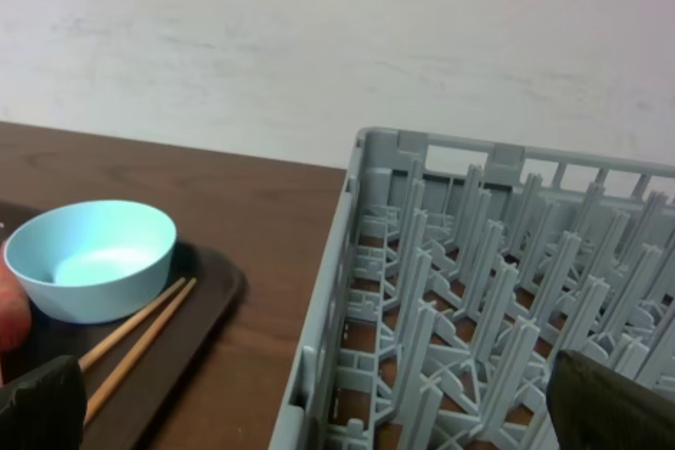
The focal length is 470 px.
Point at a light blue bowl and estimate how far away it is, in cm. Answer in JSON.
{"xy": [89, 252], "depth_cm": 38.6}
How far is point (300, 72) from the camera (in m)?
0.560
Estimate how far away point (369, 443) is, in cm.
25.4
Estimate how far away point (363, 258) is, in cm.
41.4
